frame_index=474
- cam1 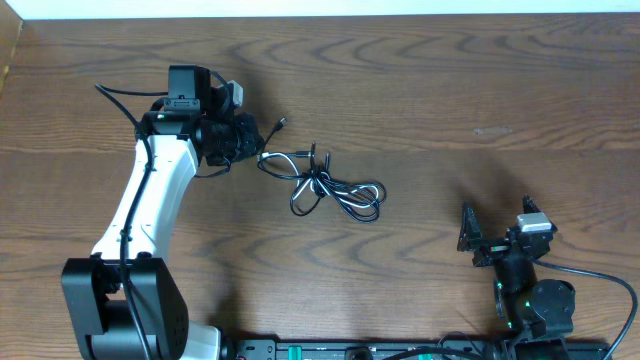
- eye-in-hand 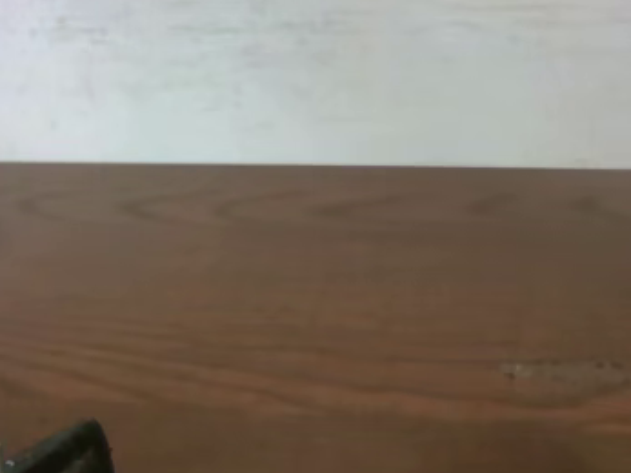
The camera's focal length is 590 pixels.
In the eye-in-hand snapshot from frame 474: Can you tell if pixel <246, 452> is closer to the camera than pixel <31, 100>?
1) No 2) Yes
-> 2
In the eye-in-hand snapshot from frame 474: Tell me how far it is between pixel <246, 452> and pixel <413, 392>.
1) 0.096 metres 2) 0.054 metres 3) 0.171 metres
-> 1
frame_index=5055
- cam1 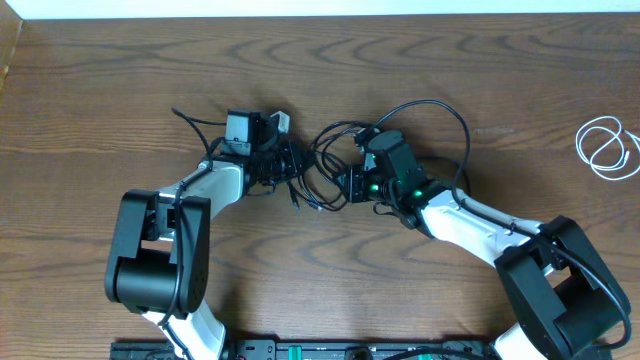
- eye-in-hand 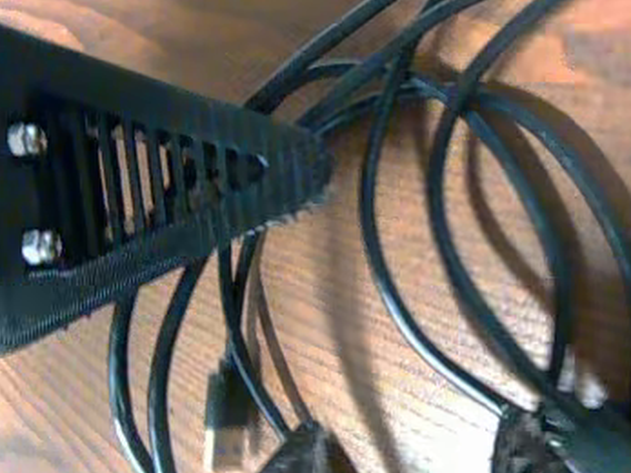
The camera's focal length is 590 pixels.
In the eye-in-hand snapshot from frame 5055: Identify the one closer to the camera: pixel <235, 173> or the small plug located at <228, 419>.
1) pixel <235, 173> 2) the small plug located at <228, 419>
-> 1
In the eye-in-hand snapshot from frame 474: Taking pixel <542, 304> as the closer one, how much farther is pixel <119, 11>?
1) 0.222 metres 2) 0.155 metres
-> 1
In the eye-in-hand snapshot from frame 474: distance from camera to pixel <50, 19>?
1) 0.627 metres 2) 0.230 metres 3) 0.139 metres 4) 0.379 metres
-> 1
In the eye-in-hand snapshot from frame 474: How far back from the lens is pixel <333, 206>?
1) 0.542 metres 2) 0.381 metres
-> 1
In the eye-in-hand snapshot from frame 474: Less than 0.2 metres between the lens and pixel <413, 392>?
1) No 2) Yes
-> 1
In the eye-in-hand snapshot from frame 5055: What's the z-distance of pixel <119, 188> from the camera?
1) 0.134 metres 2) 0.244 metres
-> 1
